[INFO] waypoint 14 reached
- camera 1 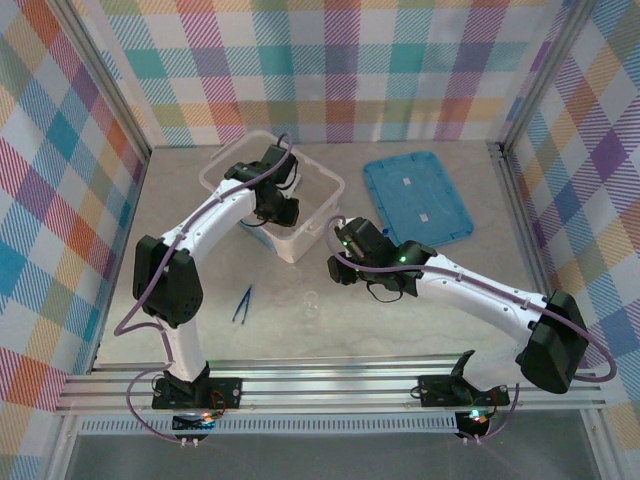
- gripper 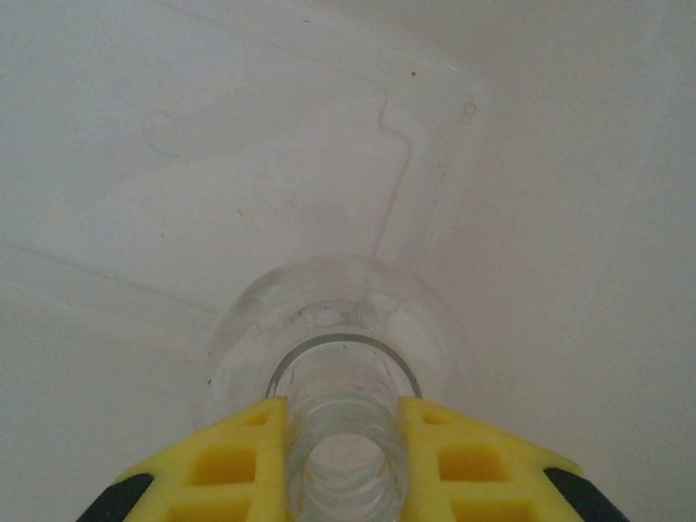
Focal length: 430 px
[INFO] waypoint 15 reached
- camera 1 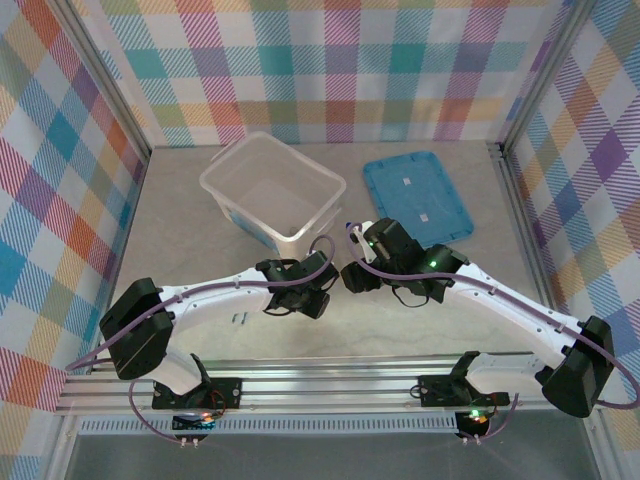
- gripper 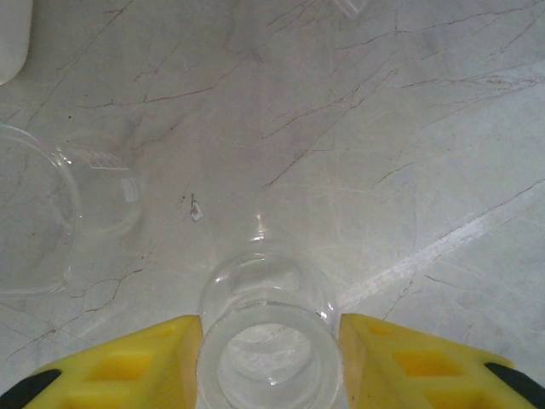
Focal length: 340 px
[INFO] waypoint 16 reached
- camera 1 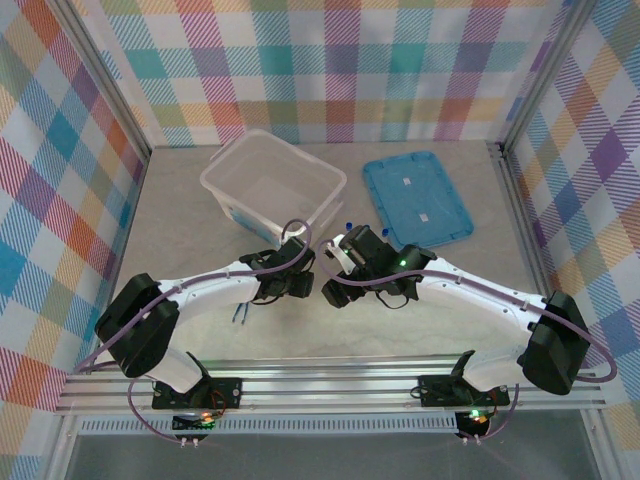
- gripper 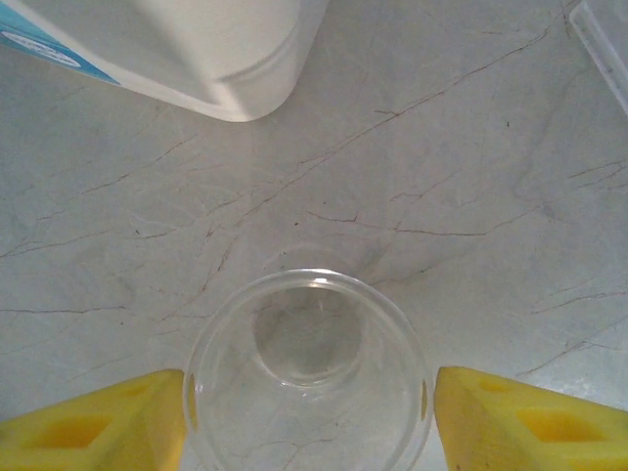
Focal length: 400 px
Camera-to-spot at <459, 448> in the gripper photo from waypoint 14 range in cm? approx. 6.9 centimeters
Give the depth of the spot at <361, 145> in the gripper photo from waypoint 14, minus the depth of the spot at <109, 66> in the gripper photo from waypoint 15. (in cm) 7.3 centimeters
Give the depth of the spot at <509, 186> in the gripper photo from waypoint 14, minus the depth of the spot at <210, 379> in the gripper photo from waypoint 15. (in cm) 14.8 centimeters
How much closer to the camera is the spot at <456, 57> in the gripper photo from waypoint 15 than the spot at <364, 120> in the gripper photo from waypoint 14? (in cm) 7.0 centimeters
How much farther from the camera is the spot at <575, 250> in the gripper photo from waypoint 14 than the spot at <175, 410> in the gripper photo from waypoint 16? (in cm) 14.6 centimeters
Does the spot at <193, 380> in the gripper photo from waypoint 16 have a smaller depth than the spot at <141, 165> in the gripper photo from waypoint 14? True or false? true
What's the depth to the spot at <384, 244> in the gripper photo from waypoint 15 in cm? approx. 15.4 centimeters
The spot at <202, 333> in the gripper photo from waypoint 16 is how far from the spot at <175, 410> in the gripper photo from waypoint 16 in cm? approx. 5.2 centimeters
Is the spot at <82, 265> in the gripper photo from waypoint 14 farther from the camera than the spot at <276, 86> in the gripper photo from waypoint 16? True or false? true
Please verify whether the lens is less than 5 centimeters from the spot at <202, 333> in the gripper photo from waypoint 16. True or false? false
